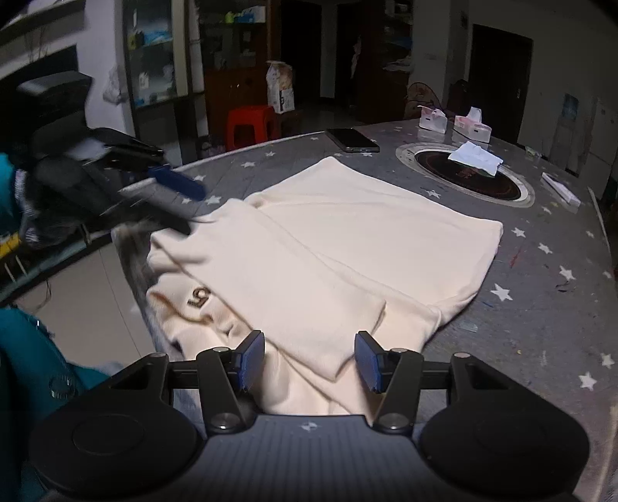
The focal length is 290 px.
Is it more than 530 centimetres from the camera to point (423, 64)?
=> no
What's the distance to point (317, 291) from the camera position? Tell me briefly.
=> Looks like 21.2 centimetres.
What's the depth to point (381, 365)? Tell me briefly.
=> The camera is 9.7 centimetres from point (381, 365).
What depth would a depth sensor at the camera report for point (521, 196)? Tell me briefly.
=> Maybe 42.4 centimetres.
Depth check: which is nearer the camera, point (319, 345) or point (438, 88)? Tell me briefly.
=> Point (319, 345), it seems.
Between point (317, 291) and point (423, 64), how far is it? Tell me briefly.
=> Roughly 441.8 centimetres.
